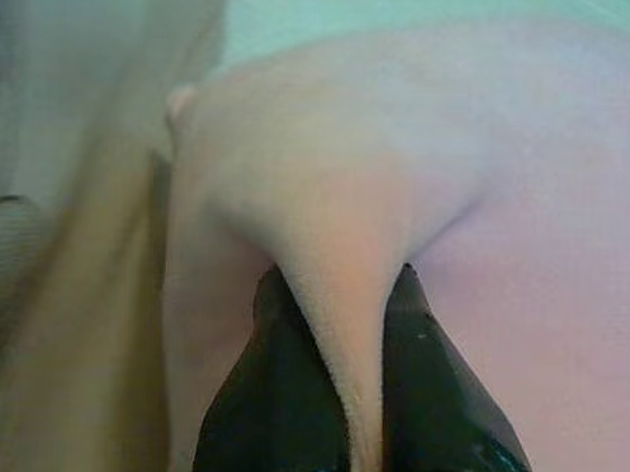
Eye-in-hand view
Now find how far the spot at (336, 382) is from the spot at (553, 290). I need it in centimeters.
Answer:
7.2 centimeters
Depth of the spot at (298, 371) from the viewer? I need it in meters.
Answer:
0.063 meters
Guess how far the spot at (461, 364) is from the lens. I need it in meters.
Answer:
0.067 meters
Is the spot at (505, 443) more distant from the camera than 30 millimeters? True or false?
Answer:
true
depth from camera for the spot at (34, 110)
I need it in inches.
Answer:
6.2 inches
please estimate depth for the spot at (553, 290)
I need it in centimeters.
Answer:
11.9 centimeters
